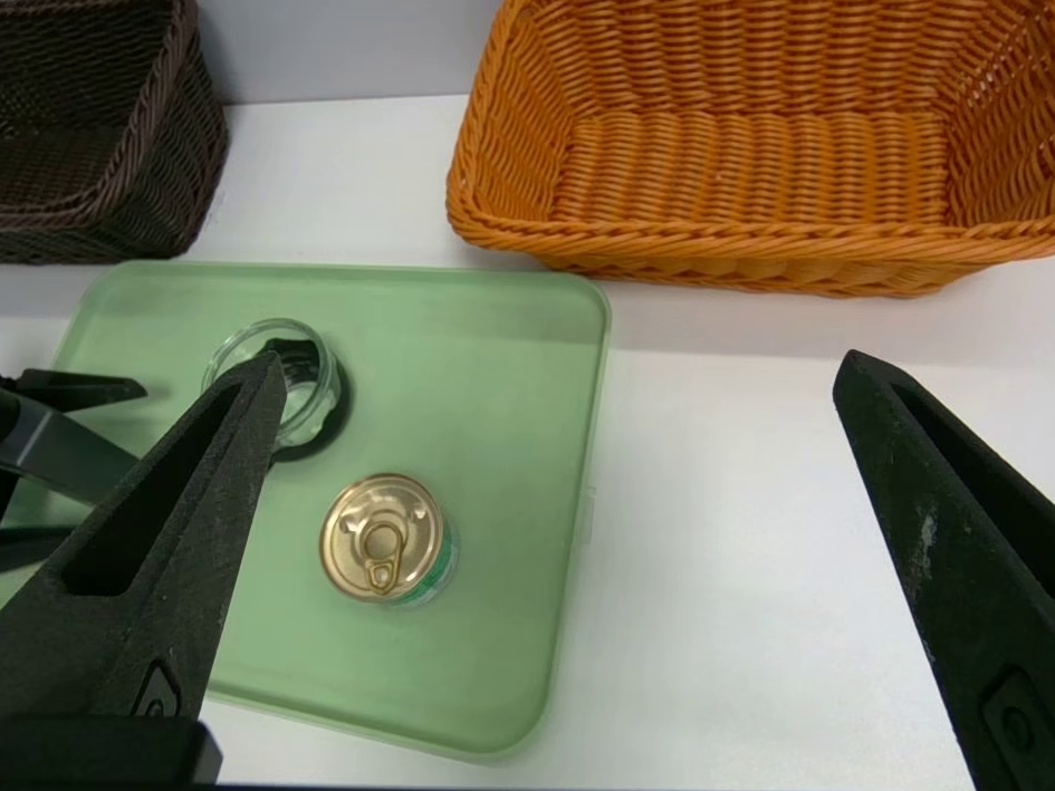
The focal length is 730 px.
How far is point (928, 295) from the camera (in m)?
0.391
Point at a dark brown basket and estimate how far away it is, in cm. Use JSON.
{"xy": [20, 137], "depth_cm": 62.5}
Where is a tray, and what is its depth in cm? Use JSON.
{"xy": [467, 347], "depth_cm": 44.1}
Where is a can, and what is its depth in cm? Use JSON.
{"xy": [386, 539], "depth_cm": 36.2}
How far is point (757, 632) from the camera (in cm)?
33.9
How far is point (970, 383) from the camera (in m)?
0.367
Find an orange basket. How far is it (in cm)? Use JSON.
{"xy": [804, 146], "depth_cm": 44.0}
